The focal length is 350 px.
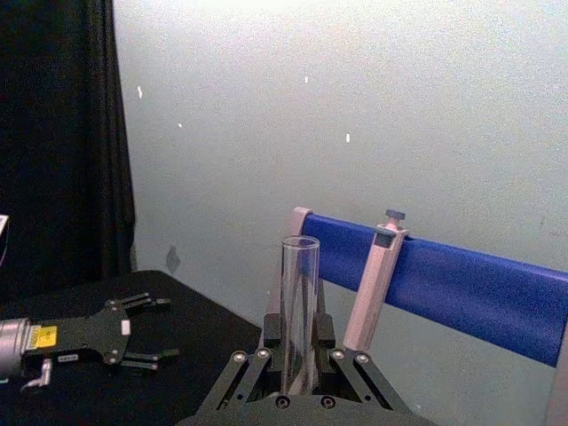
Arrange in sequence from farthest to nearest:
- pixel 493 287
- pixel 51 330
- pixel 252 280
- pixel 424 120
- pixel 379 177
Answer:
pixel 252 280 > pixel 379 177 > pixel 424 120 > pixel 51 330 > pixel 493 287

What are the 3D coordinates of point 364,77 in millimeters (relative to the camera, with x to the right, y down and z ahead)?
(108, -178, 456)

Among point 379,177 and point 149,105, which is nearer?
point 379,177

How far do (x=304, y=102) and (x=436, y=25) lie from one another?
0.20 meters

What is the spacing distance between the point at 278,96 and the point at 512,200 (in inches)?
14.32

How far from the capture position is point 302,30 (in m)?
0.51

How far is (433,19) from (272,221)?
373 millimetres

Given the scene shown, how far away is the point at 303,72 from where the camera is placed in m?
0.52

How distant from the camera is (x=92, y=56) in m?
0.88

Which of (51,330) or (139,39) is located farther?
(139,39)

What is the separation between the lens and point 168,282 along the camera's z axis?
844 mm

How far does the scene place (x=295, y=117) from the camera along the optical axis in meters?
0.55

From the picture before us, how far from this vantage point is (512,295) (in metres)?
0.27

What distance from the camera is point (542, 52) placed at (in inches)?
12.94

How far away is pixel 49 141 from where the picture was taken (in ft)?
2.79

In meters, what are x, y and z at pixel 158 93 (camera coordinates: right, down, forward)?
(-0.288, -0.279, 0.811)

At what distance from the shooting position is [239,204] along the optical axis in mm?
667

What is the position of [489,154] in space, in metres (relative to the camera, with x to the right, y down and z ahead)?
(0.221, -0.062, 0.370)

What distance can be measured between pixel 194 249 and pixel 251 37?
1.498 ft

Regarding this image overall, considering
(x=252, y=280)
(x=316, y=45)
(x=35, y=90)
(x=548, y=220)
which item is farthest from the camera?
(x=35, y=90)

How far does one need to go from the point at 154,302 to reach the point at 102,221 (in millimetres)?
587

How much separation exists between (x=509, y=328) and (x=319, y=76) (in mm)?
391

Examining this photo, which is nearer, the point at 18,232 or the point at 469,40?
the point at 469,40
